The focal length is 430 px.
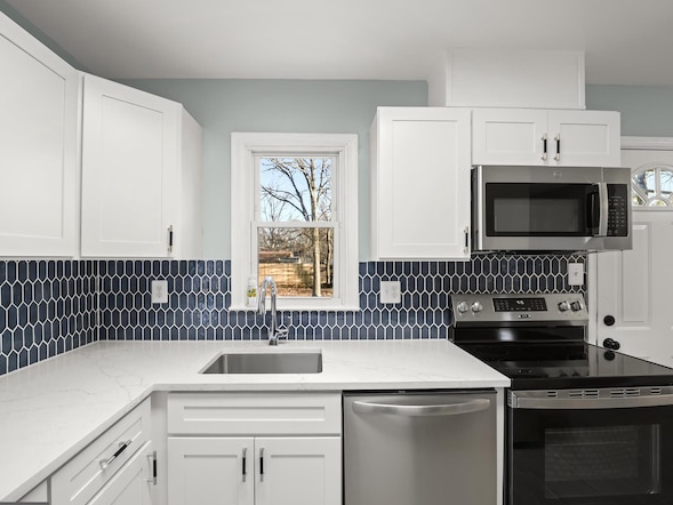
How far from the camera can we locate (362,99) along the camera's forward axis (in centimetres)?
248

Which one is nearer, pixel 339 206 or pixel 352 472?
pixel 352 472

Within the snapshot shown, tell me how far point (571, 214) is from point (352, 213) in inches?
42.9

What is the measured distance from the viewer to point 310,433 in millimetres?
1689

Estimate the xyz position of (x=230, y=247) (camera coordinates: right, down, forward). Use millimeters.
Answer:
(-600, -29, 2425)

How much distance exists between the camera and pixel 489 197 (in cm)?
207

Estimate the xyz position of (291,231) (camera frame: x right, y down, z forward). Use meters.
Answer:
(-0.26, -0.12, 2.52)

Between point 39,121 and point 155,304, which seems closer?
point 39,121

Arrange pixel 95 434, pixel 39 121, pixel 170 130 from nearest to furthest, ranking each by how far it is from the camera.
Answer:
pixel 95 434
pixel 39 121
pixel 170 130

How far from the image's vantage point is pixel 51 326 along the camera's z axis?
1.97m

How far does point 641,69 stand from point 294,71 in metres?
1.88

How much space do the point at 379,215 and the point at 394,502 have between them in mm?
1228

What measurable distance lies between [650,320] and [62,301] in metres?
3.19

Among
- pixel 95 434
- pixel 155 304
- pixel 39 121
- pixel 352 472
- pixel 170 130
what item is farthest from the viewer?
pixel 155 304

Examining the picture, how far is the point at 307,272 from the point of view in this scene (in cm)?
252

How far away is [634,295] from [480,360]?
121 cm

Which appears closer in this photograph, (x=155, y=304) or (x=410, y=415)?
(x=410, y=415)

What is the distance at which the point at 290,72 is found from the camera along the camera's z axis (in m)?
2.37

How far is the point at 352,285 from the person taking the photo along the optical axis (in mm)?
2443

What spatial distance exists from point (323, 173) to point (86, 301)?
1.48 meters

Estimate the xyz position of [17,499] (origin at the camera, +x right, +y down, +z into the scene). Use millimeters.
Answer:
(-664, 515, 879)

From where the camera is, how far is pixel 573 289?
2512 millimetres

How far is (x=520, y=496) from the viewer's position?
1685 millimetres
